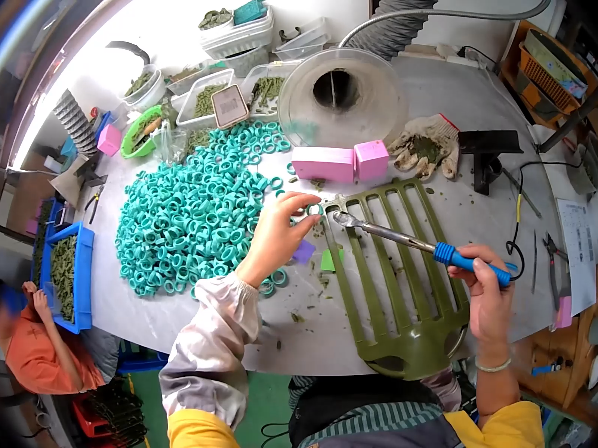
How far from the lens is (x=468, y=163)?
39.4 cm

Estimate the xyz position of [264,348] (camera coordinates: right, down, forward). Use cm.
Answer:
(-6.3, 22.5, 37.1)

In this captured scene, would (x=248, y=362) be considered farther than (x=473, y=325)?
Yes

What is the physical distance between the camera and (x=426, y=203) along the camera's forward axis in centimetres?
37.2

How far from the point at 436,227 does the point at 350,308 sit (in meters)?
0.206

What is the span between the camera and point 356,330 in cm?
31.8

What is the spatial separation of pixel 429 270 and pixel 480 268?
0.429ft

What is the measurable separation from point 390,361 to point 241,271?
26.4 cm

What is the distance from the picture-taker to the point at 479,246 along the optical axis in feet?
0.712

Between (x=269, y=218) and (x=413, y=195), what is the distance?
0.903ft

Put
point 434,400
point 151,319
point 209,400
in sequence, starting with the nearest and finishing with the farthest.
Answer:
point 209,400, point 434,400, point 151,319

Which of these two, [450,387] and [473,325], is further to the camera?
[450,387]

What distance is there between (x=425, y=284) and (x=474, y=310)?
11.7 cm

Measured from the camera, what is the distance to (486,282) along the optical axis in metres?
0.186

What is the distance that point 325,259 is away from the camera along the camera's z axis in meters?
0.391

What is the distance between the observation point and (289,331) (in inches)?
14.61

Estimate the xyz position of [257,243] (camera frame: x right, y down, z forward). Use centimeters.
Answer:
(-5.7, 2.6, 31.1)

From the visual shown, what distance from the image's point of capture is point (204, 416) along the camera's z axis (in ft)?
0.630

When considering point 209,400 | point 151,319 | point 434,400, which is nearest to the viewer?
point 209,400

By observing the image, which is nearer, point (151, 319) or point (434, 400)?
point (434, 400)

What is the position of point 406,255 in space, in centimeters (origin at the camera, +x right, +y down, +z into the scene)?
(17.8, 5.0, 34.9)

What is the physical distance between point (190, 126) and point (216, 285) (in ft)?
1.606

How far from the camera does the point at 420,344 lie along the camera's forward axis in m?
0.276
